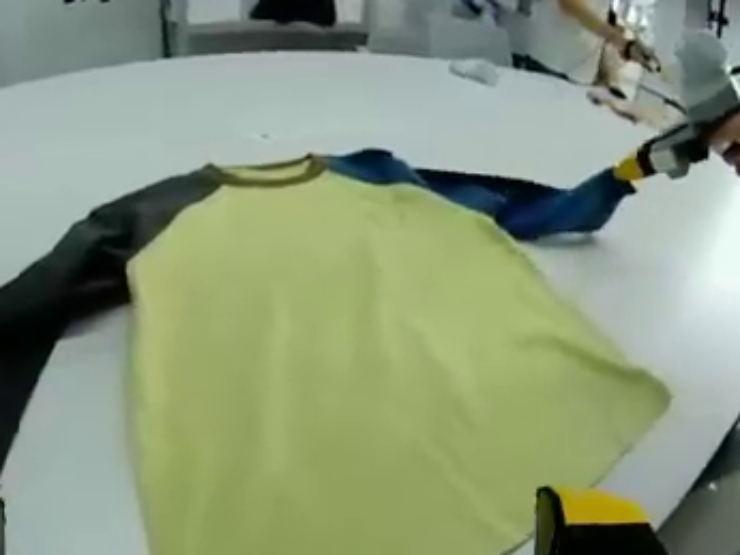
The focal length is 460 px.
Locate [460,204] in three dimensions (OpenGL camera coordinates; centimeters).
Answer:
(9.5, 7.5, -46.5)

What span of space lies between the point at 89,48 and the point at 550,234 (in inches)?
100.35

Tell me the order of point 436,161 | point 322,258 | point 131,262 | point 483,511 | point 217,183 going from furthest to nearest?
point 436,161 > point 217,183 > point 322,258 > point 131,262 > point 483,511

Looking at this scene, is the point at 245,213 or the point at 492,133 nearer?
the point at 245,213

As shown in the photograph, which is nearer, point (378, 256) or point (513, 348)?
point (513, 348)

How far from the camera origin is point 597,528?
3.12 inches

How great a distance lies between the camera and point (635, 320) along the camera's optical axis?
1.277 ft

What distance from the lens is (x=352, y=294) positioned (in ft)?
1.107

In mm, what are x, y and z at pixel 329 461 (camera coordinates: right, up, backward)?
(-19, -98, -229)

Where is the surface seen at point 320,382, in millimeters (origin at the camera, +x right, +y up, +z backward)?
(-29, -63, -269)

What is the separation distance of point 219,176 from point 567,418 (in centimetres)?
38.7

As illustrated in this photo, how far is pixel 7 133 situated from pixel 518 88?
3.997 feet

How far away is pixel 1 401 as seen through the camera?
20.1 cm

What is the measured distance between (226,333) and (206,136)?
1.203ft

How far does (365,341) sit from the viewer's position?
0.303 metres

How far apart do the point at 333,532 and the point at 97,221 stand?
0.316 metres

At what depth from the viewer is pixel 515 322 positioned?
34.8 centimetres

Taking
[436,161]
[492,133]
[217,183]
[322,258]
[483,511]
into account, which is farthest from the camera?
[492,133]

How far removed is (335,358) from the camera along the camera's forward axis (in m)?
0.286

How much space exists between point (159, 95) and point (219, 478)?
700 millimetres

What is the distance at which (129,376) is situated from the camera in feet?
0.803

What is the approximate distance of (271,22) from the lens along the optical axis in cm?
194.3

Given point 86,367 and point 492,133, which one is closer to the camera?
point 86,367
